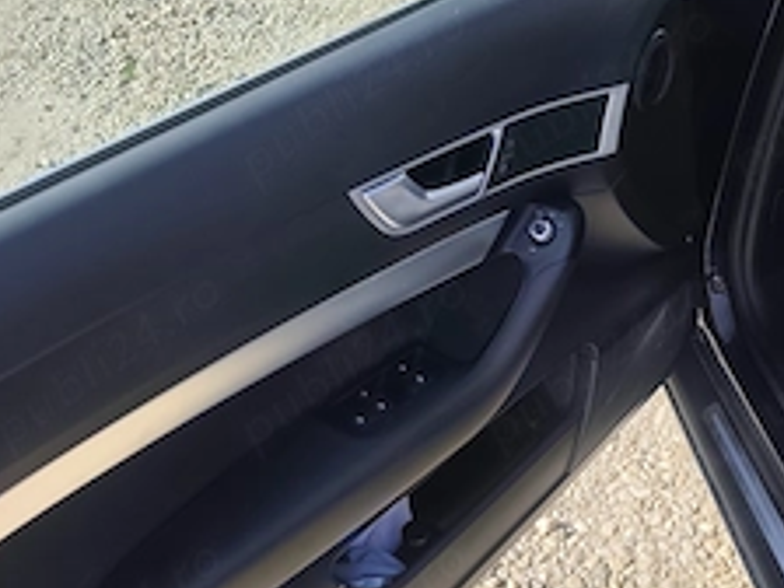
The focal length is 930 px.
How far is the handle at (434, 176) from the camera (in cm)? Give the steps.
Endpoints: (354, 205), (500, 137)
Real size: about 12.1 cm
Size in pixels = sqrt((500 - 354)^2 + (205 - 137)^2) = 161 px
Distance = focal length * real size / size in pixels = 930 * 12.1 / 161 = 69.9 cm
